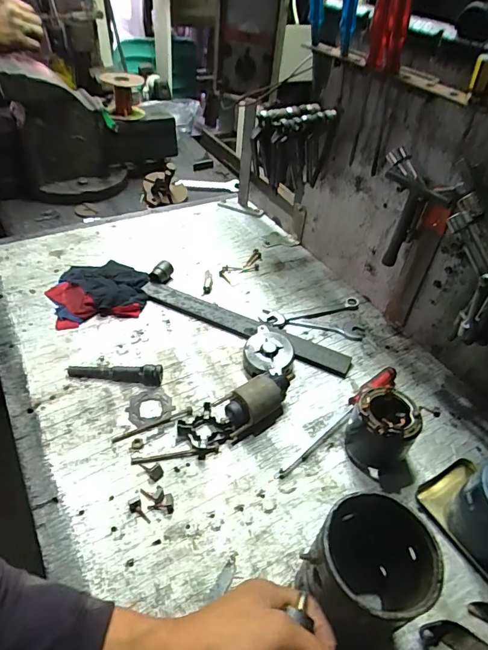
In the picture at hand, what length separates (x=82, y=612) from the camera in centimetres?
25.4

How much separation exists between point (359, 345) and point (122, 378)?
0.365 m

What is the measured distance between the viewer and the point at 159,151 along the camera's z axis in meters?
1.094

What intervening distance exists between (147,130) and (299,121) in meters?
0.481

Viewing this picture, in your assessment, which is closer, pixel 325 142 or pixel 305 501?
pixel 305 501

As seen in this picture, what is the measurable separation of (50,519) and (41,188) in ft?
2.559

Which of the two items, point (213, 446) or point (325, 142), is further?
point (325, 142)

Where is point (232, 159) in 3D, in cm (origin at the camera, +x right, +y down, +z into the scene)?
(-3.3, -47.1, 119.4)

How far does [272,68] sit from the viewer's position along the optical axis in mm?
744

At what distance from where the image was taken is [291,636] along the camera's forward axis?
0.837ft

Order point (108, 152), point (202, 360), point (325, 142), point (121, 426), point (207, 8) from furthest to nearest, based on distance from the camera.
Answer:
point (207, 8), point (108, 152), point (325, 142), point (202, 360), point (121, 426)

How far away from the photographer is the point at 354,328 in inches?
27.34

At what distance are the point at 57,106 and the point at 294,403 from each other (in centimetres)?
76.1

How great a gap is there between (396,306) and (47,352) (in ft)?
1.781

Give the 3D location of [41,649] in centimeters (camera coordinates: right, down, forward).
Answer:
(-11.6, 18.6, 23.9)

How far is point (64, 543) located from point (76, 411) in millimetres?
162

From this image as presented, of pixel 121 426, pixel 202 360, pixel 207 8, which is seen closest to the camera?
pixel 121 426

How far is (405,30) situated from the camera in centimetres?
50.5

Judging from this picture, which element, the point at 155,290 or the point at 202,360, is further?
the point at 155,290

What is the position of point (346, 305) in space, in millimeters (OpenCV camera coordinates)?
(179, -34, 735)

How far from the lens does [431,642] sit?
15.22 inches

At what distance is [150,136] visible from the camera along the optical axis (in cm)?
100.6

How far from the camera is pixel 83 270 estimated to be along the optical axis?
745mm
